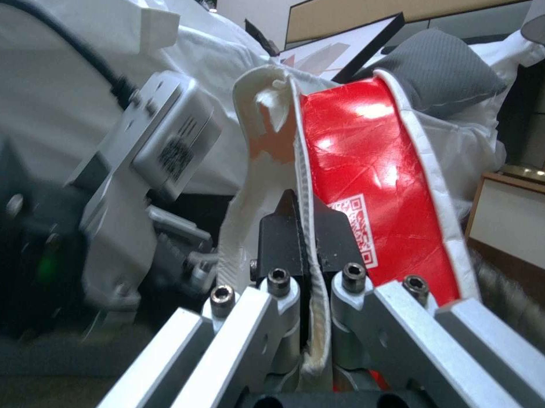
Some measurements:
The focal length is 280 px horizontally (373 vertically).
Taking depth into account, the point at (511,240) and the point at (9,103) are 1.116 meters apart.
The camera's distance to the point at (473,25) comes out to 1.299 meters.
The distance between the lens and the point at (216,76) is 0.395 meters.
A string stretched from the point at (472,88) to the point at (474,32) would measure 0.594 meters.
In this image, the depth of the point at (472,88) is roughly 0.891 meters.
